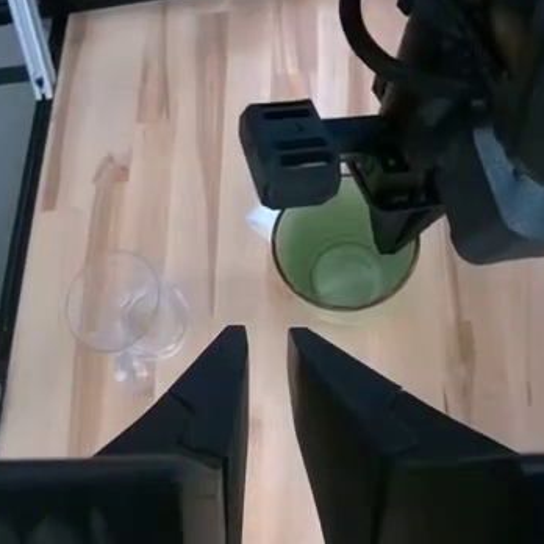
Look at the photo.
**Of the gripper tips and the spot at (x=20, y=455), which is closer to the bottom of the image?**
the spot at (x=20, y=455)

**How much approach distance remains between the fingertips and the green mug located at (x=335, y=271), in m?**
0.274 m

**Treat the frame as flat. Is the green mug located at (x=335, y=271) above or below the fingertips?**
above

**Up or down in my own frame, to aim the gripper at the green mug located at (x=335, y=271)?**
down

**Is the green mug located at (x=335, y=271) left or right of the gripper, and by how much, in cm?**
7.1 cm to the right

